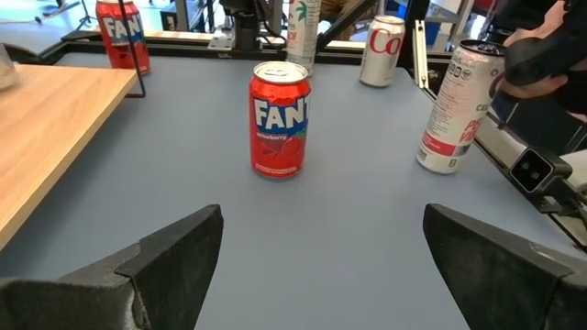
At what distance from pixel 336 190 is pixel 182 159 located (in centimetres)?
20.7

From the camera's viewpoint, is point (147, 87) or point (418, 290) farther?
point (147, 87)

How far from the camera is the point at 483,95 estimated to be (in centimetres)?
34.3

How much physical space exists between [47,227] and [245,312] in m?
0.22

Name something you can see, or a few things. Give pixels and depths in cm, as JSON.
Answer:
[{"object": "red Fanta can", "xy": [280, 120], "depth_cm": 31.8}]

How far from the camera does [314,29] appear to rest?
23.31 inches

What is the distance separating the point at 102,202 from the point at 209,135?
17.1cm

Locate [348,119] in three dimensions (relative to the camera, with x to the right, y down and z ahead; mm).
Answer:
(92, -87, 526)

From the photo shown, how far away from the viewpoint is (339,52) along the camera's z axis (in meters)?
0.76

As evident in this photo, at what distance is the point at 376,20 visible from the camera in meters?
0.60

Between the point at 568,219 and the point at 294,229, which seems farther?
the point at 568,219

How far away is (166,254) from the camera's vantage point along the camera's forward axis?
70 mm

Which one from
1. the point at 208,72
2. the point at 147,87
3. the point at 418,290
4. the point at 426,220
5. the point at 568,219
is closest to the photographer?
the point at 426,220

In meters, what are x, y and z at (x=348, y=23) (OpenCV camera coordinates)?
(0.123, -0.338, 0.688)

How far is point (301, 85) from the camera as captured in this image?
0.31 metres

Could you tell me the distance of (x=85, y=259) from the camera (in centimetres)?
26.9

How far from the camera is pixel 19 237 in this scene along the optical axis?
281mm

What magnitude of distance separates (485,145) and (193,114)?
0.49m
